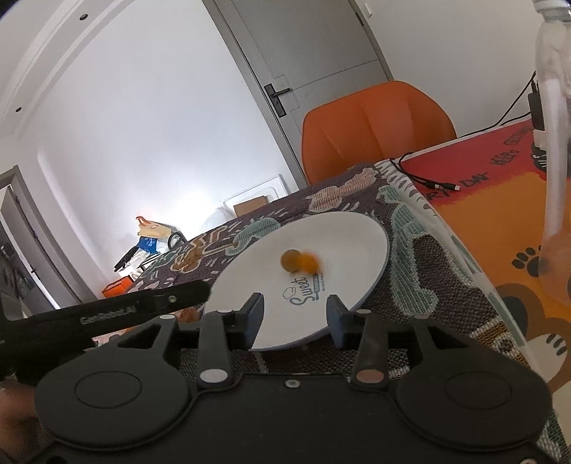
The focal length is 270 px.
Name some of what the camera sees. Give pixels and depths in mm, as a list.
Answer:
- orange mat (499, 221): 236 mm
- plate (249, 285): 320 mm

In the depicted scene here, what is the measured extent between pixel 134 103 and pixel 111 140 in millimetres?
379

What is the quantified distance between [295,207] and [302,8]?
1.593 m

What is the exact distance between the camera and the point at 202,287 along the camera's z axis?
7.18 inches

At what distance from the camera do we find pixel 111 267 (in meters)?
2.273

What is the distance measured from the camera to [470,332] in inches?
5.72

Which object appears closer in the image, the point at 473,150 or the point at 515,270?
the point at 515,270

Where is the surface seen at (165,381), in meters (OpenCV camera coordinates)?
(-0.030, 0.034, 0.050)

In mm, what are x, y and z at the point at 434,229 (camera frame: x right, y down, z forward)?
(152, -7, 258)

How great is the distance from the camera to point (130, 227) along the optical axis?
2.056 meters

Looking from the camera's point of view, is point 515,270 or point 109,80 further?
point 109,80

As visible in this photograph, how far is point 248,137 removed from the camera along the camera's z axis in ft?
5.535

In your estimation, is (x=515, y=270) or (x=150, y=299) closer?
(x=150, y=299)

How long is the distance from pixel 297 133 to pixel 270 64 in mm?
506

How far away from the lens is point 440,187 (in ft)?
1.150

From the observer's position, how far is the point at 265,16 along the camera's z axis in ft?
4.199

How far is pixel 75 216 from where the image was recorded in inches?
79.38

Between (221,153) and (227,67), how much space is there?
0.608 metres
